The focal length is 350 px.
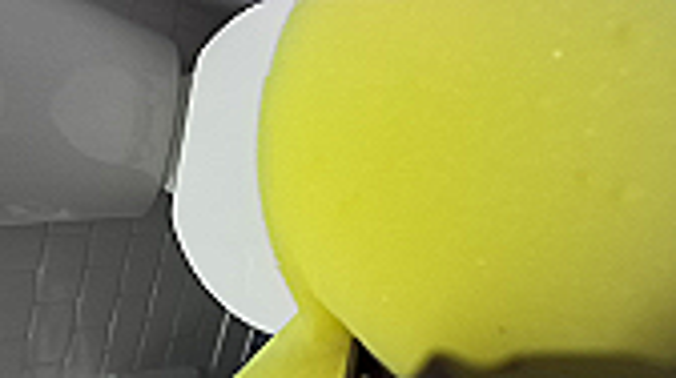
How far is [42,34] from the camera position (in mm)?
487

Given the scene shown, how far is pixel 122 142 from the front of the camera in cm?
57.8

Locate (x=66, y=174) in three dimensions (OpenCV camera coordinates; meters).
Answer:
(-0.406, -0.027, 0.541)

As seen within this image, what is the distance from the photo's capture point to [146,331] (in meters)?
0.94

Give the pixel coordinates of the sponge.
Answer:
(472,170)

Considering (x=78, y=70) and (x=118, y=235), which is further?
(x=118, y=235)

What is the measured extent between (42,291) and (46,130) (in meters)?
0.44

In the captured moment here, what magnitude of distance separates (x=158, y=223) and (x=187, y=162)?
0.43 m

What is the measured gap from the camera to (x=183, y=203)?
505 mm

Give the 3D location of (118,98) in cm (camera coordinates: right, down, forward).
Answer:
(-33.7, -15.1, 56.1)

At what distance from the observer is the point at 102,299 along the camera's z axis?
83.4cm

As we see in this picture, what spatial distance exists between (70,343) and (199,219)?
0.64 meters

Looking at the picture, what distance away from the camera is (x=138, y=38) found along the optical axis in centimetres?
59.1

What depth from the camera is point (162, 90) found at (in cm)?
60.3

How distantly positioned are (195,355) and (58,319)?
40.9cm

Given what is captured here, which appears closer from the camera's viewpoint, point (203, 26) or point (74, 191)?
point (74, 191)

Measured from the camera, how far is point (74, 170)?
1.788 feet
